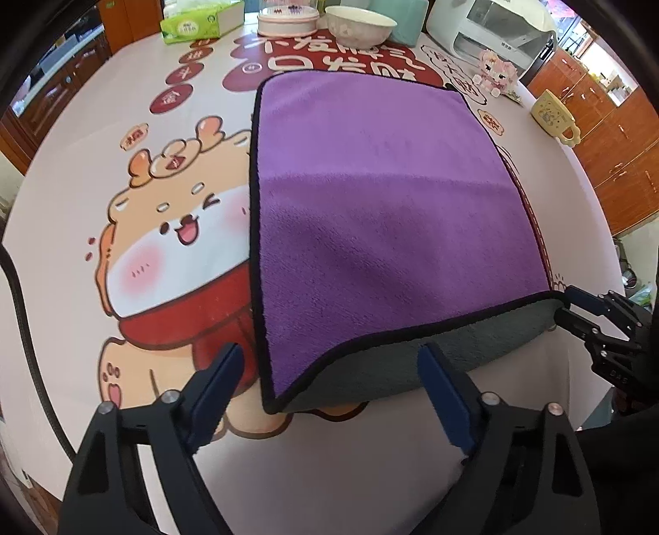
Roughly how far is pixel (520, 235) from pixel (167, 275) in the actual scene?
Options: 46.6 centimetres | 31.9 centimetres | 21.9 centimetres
31.9 centimetres

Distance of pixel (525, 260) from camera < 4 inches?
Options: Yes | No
No

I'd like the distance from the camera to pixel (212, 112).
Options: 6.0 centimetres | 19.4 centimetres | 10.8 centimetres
19.4 centimetres

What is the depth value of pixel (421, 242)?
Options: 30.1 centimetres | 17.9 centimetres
17.9 centimetres

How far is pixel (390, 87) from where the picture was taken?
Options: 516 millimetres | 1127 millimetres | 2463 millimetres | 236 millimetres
236 millimetres

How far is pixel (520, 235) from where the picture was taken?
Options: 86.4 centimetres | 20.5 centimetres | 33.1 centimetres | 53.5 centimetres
20.5 centimetres

